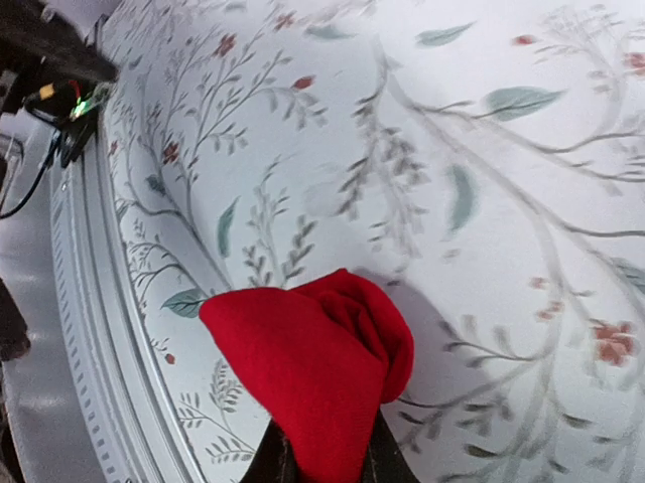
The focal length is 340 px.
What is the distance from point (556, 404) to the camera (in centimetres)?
8.2

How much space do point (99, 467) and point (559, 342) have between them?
305mm

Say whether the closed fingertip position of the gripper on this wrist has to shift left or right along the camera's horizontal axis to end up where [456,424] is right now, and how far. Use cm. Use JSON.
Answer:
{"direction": "right", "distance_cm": 4.2}

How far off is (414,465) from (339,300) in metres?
0.066

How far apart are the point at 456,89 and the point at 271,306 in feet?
0.336

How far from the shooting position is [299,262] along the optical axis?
0.135 metres

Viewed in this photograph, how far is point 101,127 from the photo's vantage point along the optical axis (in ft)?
0.869

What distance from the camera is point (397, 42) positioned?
0.432ft

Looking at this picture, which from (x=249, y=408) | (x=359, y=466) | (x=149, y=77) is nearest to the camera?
(x=359, y=466)

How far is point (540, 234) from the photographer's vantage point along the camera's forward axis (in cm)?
9.5

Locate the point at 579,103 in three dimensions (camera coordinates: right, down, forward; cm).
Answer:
(9.1, -4.9, 9.2)

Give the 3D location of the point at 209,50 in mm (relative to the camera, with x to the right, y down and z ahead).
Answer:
(-77, -127, 198)

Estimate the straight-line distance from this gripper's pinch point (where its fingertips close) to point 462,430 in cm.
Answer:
4.5

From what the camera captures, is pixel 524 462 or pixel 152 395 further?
pixel 152 395

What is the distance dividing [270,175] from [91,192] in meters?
0.201

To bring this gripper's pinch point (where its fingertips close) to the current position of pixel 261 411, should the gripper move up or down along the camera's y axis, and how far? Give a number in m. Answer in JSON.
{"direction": "down", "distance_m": 0.020}

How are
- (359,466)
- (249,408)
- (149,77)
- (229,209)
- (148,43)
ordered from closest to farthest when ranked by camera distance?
(359,466) → (249,408) → (229,209) → (149,77) → (148,43)

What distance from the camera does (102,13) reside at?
397 mm

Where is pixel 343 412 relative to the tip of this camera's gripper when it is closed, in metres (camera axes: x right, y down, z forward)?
(0.003, -0.013, -0.022)

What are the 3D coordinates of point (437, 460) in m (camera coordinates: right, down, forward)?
(0.039, 0.075, 0.096)

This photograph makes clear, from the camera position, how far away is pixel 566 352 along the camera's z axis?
84 mm

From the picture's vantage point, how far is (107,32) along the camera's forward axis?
1.145ft

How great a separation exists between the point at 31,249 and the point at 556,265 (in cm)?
49.6

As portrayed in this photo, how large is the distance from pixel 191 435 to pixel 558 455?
0.162 m

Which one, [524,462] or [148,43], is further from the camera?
[148,43]

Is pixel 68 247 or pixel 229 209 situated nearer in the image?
pixel 229 209

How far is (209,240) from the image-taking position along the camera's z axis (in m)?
0.161
